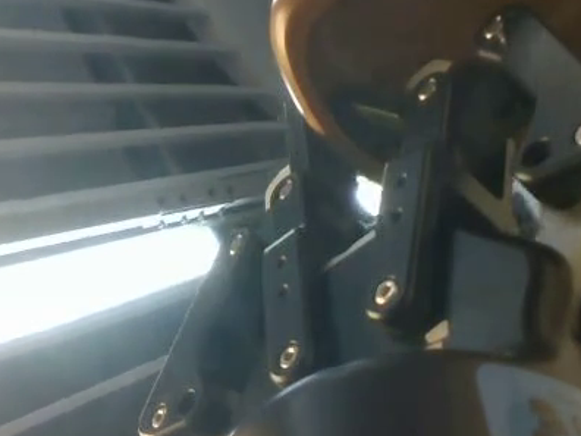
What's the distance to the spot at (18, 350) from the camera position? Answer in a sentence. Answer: That's 1.87 m.
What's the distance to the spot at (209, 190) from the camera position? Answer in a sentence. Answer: That's 2.59 m.
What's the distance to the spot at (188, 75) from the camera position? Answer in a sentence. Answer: That's 3.25 m.
